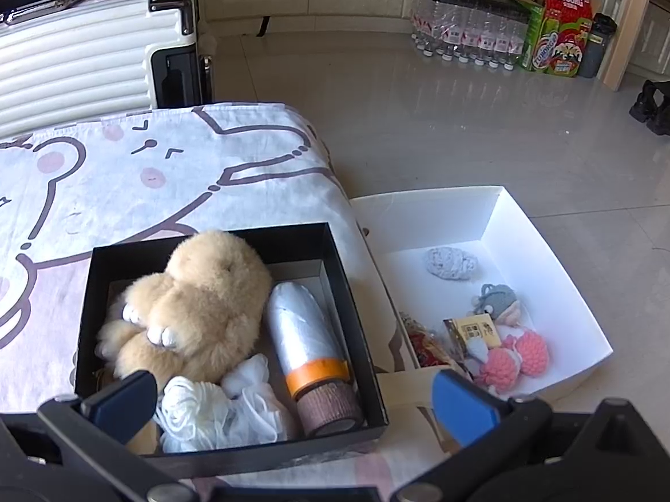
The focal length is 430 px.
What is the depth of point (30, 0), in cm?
56.0
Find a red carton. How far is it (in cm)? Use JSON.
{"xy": [567, 4], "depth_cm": 108.4}
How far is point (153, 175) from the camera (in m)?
0.498
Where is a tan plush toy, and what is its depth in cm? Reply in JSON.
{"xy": [198, 307], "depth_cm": 28.7}
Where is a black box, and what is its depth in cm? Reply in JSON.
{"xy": [211, 465], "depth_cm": 24.5}
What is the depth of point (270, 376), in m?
0.322
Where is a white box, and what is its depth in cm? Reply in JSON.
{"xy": [507, 227], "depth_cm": 59.8}
